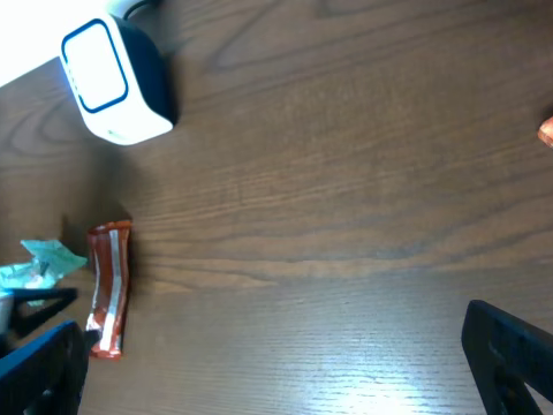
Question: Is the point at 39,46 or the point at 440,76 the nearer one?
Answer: The point at 440,76

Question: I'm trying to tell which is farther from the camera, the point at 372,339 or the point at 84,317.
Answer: The point at 84,317

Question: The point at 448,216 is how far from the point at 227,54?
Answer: Around 10.9 inches

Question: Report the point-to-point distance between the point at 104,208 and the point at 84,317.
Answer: Around 5.9 inches

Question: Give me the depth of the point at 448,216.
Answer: Around 12.2 inches

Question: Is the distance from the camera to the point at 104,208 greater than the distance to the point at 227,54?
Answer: Yes

